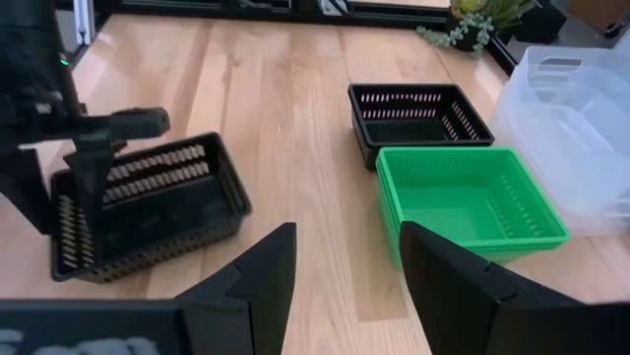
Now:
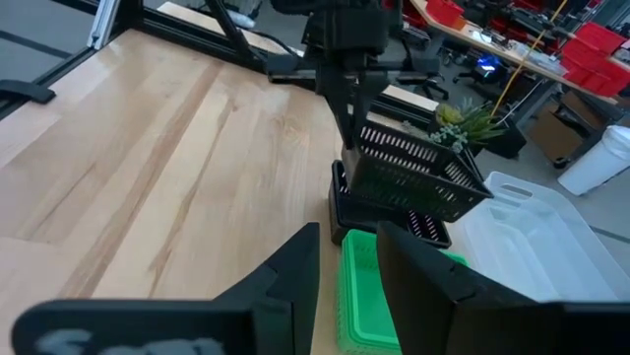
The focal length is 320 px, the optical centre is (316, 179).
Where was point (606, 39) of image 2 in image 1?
out of view
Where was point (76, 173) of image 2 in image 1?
hidden
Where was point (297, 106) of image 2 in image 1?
[300, 43]
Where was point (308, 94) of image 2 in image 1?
[309, 27]
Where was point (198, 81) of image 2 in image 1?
[193, 47]
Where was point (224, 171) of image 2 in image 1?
[242, 127]
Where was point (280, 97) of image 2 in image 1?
[279, 39]
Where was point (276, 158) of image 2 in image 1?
[290, 101]
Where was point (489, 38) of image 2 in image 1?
out of view
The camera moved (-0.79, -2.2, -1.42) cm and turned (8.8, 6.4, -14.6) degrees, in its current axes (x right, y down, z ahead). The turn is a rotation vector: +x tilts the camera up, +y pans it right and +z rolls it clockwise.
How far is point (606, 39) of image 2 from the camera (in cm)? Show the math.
Match in image 1: out of view, so can't triangulate
Depth ≈ 219.1 cm
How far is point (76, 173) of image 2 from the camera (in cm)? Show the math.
Match in image 1: hidden, so can't triangulate
Depth ≈ 35.1 cm
